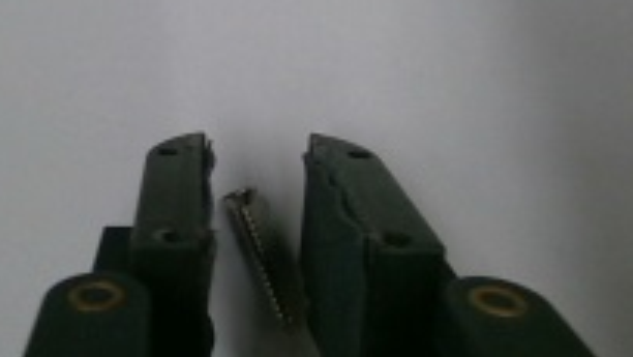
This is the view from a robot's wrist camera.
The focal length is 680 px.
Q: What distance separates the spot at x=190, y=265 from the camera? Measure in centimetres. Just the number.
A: 7.2
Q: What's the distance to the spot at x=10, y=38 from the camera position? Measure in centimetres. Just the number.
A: 12.1
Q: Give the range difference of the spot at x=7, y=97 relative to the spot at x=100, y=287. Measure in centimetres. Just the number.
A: 5.1
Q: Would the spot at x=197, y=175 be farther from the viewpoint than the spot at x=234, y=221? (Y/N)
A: N
